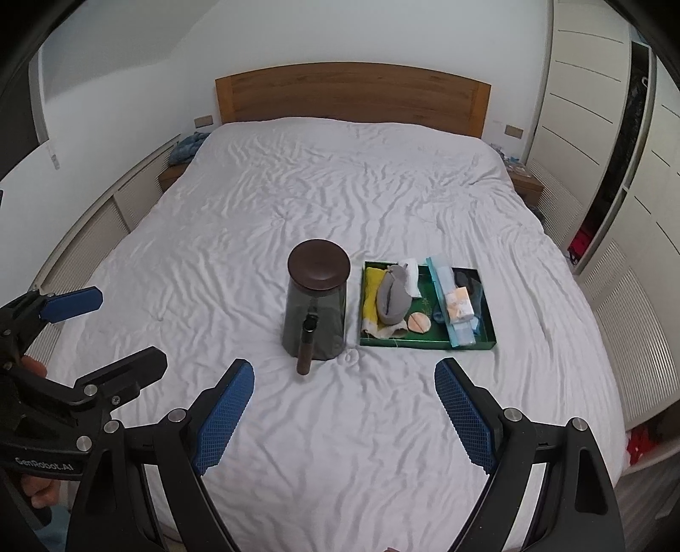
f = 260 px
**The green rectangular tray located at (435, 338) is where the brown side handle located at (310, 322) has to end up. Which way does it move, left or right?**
right

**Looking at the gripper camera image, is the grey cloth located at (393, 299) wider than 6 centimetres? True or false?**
true

